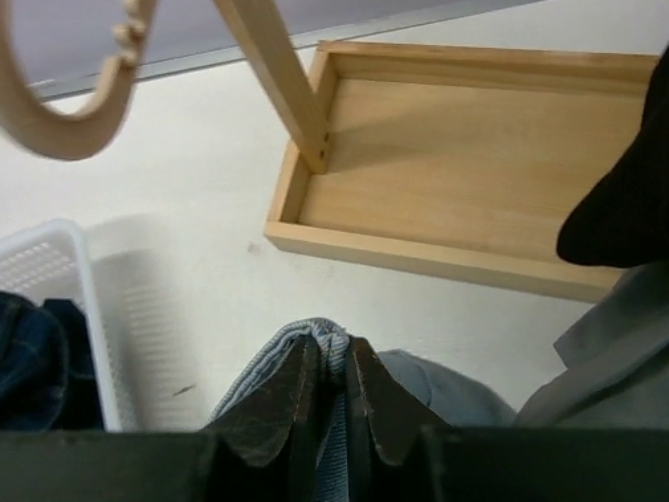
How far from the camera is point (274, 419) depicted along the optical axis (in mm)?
84

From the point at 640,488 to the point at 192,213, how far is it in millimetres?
621

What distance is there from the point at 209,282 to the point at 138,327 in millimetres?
98

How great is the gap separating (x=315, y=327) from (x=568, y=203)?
1.477 feet

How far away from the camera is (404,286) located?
53.2cm

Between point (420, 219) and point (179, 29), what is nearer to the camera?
point (420, 219)

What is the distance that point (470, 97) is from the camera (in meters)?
0.578

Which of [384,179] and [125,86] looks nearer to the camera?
[125,86]

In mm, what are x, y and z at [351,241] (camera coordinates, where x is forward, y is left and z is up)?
(505, -17, 9)

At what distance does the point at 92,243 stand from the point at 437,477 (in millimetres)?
683

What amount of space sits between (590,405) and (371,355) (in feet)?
0.591

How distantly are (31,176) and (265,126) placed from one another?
1.101ft

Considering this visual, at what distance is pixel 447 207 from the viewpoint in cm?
54.4

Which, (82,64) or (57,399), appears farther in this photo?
(82,64)

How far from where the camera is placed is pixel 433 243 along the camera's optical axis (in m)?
0.534

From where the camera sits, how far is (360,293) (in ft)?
1.774

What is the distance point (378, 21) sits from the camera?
658 millimetres

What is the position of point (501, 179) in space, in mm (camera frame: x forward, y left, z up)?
(540, -172, 73)

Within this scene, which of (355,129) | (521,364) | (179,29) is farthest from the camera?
(179,29)

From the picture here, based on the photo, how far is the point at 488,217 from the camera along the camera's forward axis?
529mm

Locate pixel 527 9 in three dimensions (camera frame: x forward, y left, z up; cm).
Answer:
(60.5, -22.2, 27.6)

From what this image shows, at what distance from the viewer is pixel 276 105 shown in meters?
0.471

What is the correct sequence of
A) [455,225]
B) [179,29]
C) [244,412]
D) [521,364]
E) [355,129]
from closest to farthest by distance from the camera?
[244,412] < [521,364] < [455,225] < [355,129] < [179,29]
